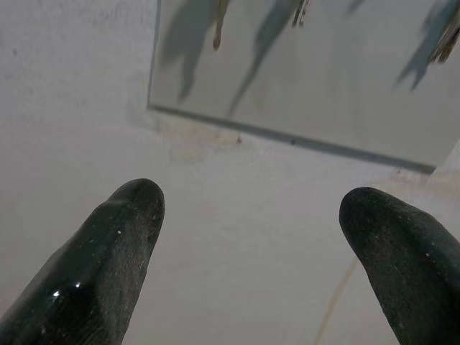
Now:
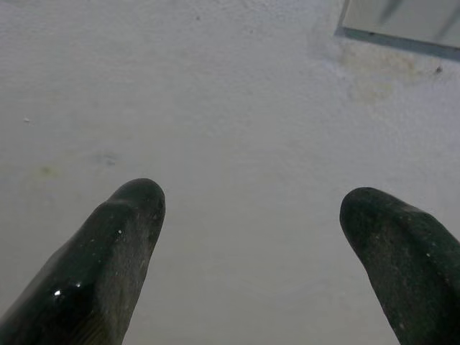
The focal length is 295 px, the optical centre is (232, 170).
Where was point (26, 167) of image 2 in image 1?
out of view
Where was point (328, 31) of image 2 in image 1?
[141, 106]
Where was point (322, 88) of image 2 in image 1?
[147, 150]
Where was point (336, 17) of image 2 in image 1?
[144, 96]
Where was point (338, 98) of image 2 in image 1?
[163, 158]
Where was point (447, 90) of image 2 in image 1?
[251, 156]
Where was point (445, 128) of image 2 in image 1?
[261, 187]
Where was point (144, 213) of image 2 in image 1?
on the gripper
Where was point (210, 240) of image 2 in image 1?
hidden
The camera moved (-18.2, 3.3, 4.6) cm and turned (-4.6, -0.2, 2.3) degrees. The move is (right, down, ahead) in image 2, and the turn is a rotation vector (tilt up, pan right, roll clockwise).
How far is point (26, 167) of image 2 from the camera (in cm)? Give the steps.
Same point in image 1: out of view, so can't triangulate
Estimated depth ~ 35.2 cm
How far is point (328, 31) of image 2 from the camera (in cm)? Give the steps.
Same point in image 1: (141, 106)
Lens distortion: small
With the camera's turn undone = (141, 106) rotated by (4.6, 0.2, -2.3) degrees = (137, 85)
Shift in x = 137 - 328 = -191 px
Pixels from centre = 137 - 232 = -95 px
Depth = (focal length * move right - pixels from centre * move ahead) / shift = (295 * (-18.2) - (-95) * 4.6) / (-191) = (-5369 - (-437)) / (-191) = -4932 / (-191) = 25.8 cm
